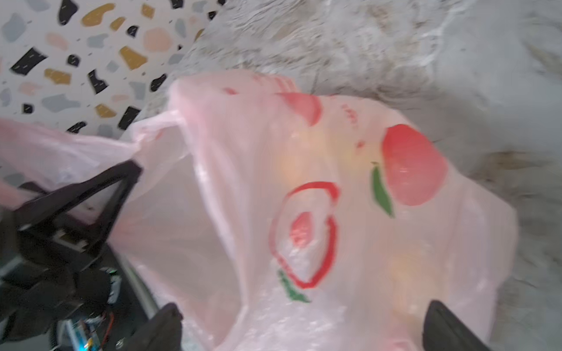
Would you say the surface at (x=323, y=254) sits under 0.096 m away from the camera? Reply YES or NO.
NO.
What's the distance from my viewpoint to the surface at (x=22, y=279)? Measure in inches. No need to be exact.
~8 in.
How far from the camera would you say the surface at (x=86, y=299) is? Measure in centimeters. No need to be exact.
~43 cm.
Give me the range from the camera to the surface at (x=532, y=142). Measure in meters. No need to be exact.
~0.28 m.
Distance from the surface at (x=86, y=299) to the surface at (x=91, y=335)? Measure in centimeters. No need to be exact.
~6 cm.
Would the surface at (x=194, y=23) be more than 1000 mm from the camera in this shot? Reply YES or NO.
NO.
